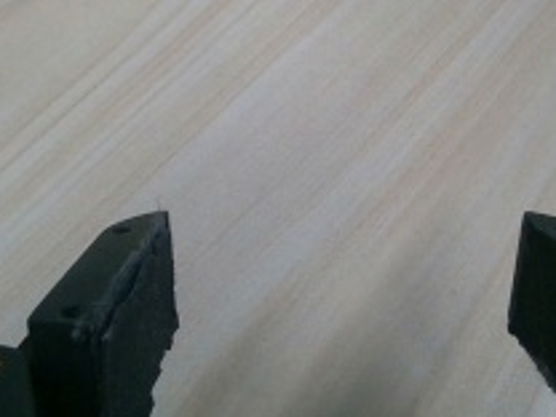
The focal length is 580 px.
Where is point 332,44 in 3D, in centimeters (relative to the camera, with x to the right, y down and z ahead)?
(1.7, -5.0, 17.6)

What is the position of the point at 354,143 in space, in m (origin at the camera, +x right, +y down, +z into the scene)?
(0.021, -0.018, 0.159)

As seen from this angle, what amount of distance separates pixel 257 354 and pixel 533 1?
146mm

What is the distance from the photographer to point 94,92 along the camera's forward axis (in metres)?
0.163

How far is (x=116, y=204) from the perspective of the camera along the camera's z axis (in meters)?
0.147

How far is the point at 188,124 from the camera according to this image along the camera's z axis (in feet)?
0.523

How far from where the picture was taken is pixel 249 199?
0.149 metres

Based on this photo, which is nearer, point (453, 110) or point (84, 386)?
point (84, 386)

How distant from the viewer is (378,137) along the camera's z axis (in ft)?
0.526

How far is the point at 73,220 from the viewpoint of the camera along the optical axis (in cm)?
14.4

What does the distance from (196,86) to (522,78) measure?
9.7 centimetres

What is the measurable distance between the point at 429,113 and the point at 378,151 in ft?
0.067

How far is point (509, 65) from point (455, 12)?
26mm

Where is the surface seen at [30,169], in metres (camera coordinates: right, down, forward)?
(-0.063, -0.010, 0.151)

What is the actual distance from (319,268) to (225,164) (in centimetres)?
3.8

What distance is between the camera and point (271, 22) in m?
0.179

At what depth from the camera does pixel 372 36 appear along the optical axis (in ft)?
0.584

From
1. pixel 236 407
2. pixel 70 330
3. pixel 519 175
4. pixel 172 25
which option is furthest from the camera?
pixel 172 25

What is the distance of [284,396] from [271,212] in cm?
4.6

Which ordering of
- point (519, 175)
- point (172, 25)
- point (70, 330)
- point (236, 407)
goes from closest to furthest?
point (70, 330) → point (236, 407) → point (519, 175) → point (172, 25)

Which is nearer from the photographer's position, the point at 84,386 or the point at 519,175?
the point at 84,386

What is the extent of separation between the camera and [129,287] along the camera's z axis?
0.075m

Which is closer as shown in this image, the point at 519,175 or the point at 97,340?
the point at 97,340
